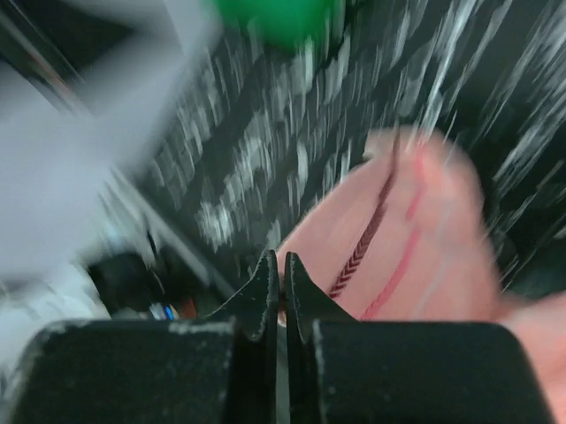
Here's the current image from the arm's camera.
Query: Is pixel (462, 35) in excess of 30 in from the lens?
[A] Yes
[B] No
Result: [B] No
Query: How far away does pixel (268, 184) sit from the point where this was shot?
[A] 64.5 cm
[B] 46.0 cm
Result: [B] 46.0 cm
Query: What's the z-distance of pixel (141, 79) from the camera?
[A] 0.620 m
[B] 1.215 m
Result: [A] 0.620 m
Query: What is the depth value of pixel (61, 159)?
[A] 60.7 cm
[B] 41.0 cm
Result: [A] 60.7 cm
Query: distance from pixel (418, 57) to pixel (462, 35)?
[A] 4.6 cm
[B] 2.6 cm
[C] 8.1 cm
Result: [A] 4.6 cm
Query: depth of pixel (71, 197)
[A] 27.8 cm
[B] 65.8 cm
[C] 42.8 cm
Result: [B] 65.8 cm
